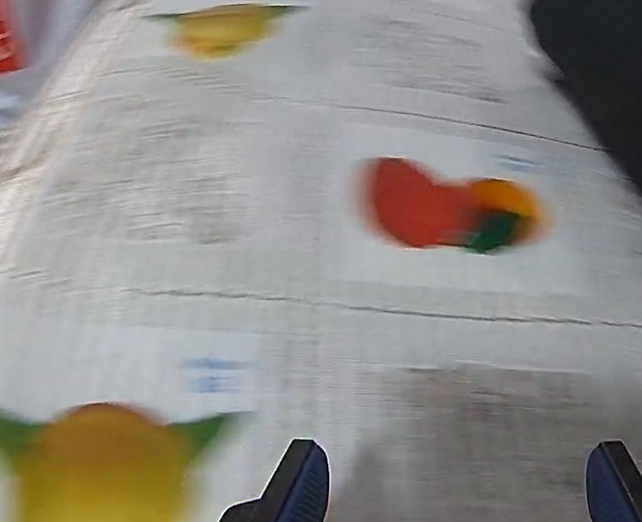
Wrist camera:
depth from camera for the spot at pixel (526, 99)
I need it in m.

Roughly 0.293 meters

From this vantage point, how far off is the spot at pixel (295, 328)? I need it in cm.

Roughly 17.7 centimeters

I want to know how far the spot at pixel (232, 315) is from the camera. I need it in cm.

Roughly 17.7 centimeters

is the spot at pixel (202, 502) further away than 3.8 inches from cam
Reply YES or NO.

YES

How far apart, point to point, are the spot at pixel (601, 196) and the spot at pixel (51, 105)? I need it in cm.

Roughly 26.5 centimeters

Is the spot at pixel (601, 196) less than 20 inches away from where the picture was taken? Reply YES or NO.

YES

